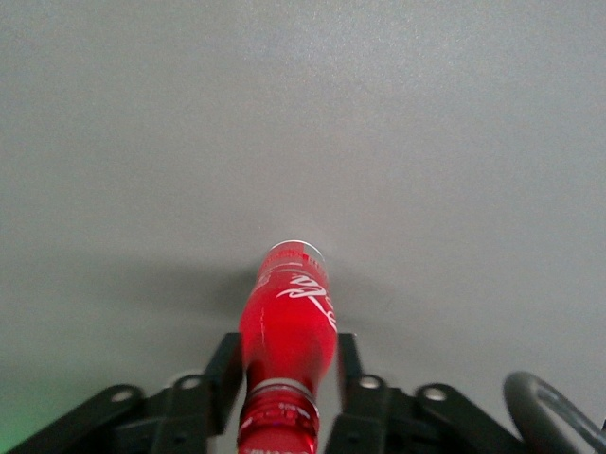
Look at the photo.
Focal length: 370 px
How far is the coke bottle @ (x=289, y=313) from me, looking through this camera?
Roughly 6in.
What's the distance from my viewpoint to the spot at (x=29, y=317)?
Roughly 12in.
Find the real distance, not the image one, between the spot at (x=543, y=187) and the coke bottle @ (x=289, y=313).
Roughly 9in.
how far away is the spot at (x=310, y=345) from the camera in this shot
Roughly 6in.
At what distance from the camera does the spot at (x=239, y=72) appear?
Roughly 10in.
